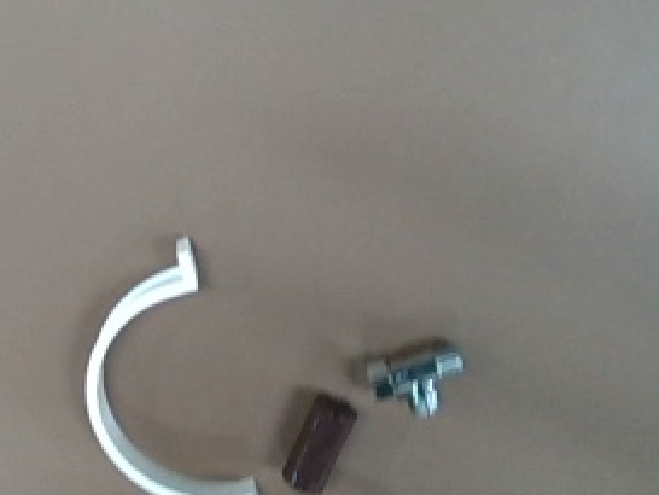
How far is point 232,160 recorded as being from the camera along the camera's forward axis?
576 millimetres

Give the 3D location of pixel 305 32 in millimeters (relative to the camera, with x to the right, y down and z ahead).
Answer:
(-15, -127, 557)

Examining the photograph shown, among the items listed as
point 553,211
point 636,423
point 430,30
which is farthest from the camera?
point 636,423

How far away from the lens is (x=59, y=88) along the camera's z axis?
55.3 cm

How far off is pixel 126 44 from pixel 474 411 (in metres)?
0.326

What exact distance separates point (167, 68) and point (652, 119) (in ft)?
0.954

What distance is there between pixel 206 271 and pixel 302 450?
13.3 cm

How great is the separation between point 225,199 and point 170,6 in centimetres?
12.2

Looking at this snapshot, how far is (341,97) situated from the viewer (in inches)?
22.46

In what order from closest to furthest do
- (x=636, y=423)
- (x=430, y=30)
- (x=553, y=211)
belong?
(x=430, y=30), (x=553, y=211), (x=636, y=423)

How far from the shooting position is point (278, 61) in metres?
0.561

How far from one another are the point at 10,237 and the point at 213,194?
5.25 inches

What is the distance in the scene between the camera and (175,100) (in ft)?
1.843

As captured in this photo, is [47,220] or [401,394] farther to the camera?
[401,394]

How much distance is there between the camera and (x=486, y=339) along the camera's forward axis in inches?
24.54

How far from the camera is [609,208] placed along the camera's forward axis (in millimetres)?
604

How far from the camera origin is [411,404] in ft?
2.028

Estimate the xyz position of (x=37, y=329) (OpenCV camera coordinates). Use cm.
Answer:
(-19.2, 5.4, 59.6)

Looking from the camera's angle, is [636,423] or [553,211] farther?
[636,423]

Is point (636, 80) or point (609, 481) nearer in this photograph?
point (636, 80)

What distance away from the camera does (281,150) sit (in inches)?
22.68

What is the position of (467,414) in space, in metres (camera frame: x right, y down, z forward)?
(0.088, 0.110, 0.637)

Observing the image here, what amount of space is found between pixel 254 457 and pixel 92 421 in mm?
114
